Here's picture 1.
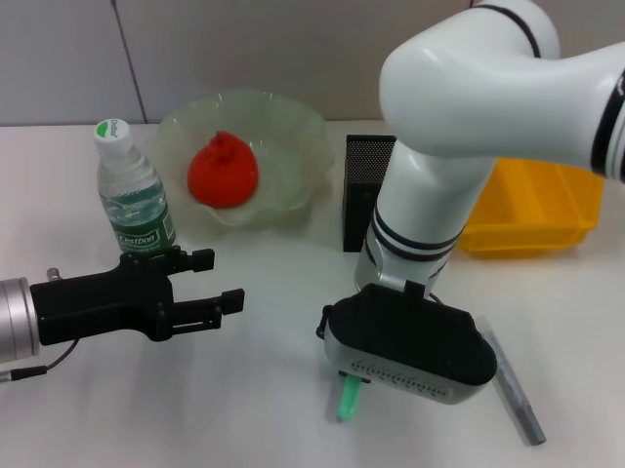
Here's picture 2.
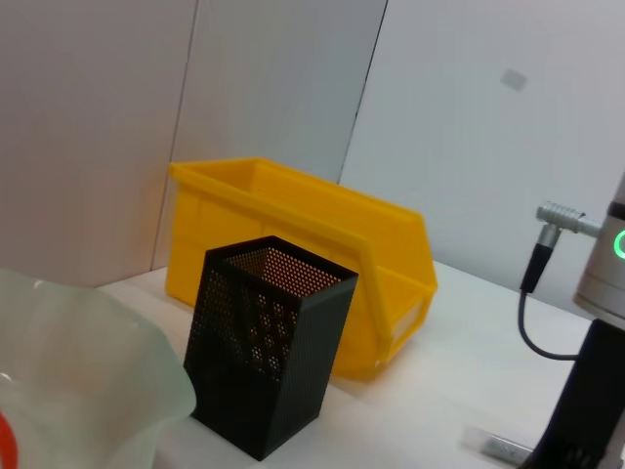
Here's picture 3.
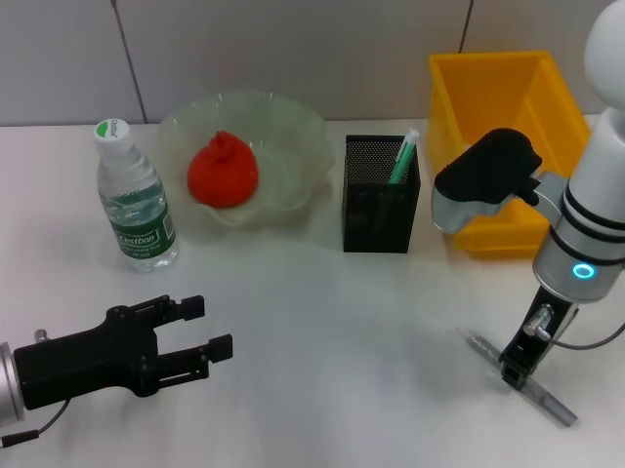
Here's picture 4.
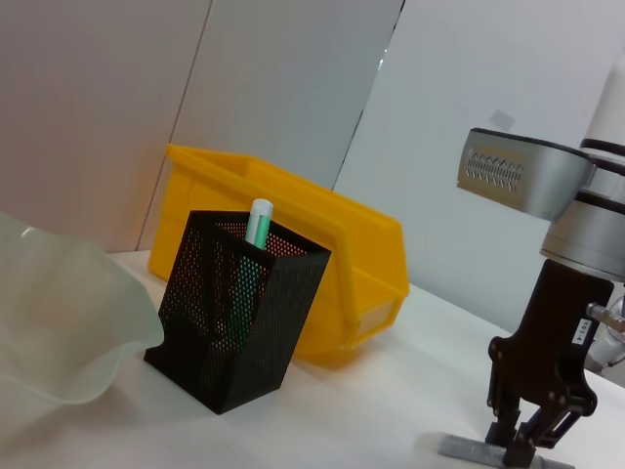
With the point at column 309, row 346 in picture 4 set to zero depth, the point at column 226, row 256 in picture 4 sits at -115 millimetres.
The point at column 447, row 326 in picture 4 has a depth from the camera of 737 millimetres.
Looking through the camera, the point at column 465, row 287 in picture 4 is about 877 millimetres away.
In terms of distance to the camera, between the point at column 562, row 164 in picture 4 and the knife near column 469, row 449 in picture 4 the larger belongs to the knife near column 469, row 449 in picture 4.
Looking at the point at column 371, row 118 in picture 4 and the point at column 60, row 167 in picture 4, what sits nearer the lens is the point at column 60, row 167 in picture 4.
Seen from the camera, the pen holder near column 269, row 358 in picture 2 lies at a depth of 343 millimetres.
